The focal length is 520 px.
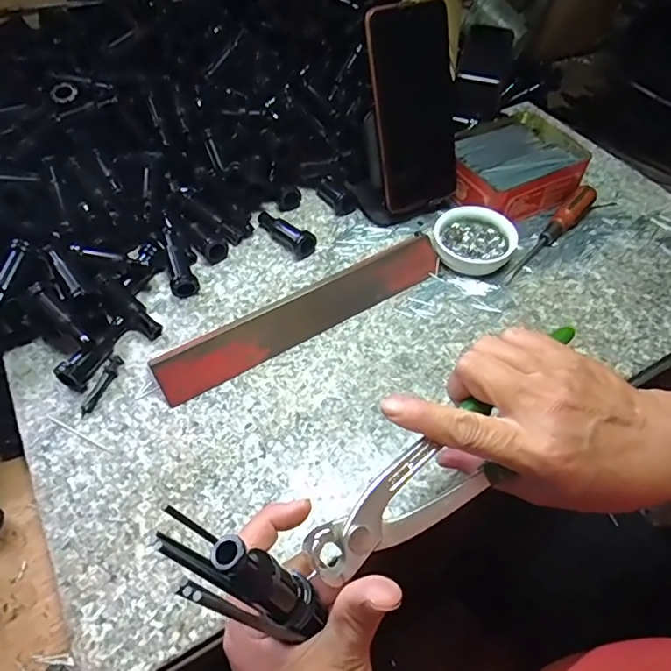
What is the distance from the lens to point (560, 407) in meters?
0.254

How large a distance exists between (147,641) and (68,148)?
0.407 meters

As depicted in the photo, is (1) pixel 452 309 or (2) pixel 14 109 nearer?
(1) pixel 452 309

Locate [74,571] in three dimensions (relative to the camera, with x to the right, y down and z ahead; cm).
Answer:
(-16.2, 14.6, 31.9)

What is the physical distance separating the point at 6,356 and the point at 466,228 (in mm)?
418

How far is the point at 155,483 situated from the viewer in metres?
0.353

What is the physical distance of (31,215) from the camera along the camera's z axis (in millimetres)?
430

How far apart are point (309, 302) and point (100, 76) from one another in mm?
320

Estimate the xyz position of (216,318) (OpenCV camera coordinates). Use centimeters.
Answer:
(-10.2, -1.5, 44.3)

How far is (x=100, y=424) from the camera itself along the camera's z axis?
0.381 metres

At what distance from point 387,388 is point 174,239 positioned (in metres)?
0.238

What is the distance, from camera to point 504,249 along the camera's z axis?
0.472 metres

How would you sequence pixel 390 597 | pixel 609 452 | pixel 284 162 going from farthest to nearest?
pixel 284 162
pixel 609 452
pixel 390 597

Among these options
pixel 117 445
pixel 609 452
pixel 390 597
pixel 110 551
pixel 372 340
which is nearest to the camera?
pixel 390 597

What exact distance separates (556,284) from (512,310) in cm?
5.8

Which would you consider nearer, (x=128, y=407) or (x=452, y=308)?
(x=128, y=407)

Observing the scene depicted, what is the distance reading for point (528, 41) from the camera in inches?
27.63

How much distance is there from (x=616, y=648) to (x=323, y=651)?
0.257 meters

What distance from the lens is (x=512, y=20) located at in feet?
2.296

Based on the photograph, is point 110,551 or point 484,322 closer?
point 110,551

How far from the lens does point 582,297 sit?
459 millimetres

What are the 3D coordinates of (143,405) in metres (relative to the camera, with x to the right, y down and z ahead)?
(-0.146, 0.053, 0.392)

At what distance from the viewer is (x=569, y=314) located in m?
0.445
